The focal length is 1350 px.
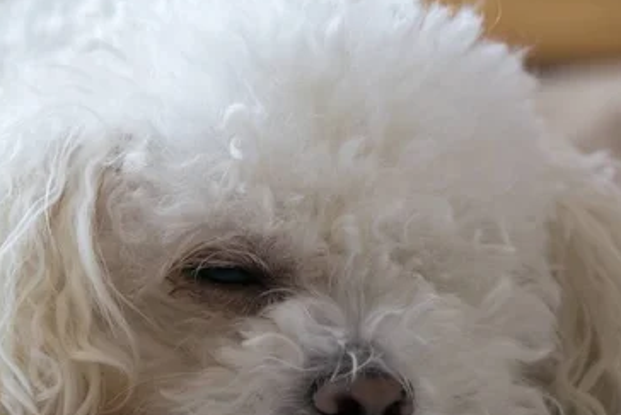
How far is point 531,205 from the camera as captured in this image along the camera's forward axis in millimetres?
1279

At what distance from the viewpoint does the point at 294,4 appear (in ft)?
4.04

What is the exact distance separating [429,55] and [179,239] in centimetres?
29

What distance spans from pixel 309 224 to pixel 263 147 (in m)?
0.07

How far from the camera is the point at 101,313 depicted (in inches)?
44.4

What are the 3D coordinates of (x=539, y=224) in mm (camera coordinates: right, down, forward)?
(220, 16, 1300)

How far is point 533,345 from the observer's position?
1278 mm

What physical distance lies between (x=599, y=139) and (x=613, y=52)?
1.86ft

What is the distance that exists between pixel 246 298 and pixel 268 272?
3 centimetres

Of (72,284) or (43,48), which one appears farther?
(43,48)

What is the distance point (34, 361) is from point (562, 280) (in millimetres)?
555

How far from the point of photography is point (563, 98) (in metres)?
3.20

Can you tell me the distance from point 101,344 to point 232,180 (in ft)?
0.57

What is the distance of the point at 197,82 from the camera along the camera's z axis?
1159 mm

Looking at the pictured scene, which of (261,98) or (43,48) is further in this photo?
(43,48)

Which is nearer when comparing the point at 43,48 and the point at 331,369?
the point at 331,369

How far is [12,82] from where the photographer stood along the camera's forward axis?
1.25 metres

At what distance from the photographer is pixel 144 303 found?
116cm

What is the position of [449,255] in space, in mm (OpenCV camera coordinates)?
(122, 42, 1191)

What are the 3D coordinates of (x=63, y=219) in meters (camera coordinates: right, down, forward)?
(-0.21, 0.01, 1.14)

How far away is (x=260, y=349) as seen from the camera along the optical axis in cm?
110
